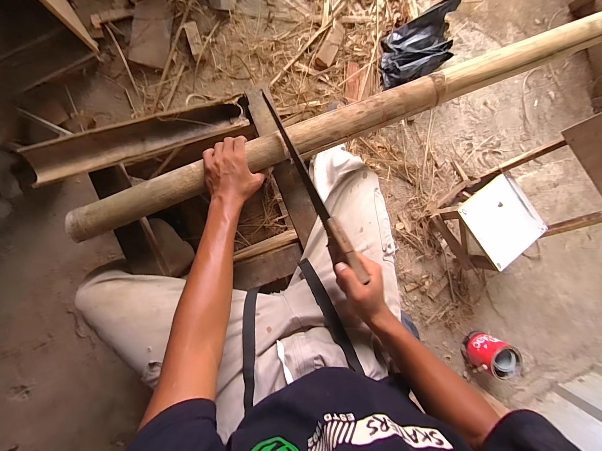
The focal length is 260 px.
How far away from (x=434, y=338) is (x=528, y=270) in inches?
22.38

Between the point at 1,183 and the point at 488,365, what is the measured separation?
1987 mm

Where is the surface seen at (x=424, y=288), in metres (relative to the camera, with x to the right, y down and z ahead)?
(0.555, 0.285, 1.159)

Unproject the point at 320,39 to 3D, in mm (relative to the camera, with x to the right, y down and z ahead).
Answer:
(79, -735, 1017)

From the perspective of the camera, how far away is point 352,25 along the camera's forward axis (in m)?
1.063

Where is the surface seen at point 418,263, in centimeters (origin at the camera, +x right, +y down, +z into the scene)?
(52.5, 17.2, 115.4)

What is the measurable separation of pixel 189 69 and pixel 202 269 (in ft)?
2.999

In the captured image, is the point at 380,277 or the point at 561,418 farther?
the point at 561,418

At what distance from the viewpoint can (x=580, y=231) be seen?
1260 mm

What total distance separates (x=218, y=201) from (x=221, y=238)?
0.075 metres

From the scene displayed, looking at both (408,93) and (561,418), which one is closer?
(408,93)

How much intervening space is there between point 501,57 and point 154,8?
110.2cm

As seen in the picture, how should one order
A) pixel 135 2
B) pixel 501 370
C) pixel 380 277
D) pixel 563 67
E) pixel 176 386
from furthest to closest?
1. pixel 563 67
2. pixel 501 370
3. pixel 135 2
4. pixel 380 277
5. pixel 176 386

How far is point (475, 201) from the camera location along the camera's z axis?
96.3cm

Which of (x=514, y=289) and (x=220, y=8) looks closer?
(x=220, y=8)

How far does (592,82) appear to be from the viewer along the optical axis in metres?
1.220

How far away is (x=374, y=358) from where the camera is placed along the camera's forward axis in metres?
0.427

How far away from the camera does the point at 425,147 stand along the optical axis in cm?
113.0

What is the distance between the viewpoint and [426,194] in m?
1.141

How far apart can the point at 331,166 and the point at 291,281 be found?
14.90 inches

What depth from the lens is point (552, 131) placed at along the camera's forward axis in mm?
1217

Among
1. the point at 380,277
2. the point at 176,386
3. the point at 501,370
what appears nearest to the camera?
the point at 176,386

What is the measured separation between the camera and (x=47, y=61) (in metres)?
0.886
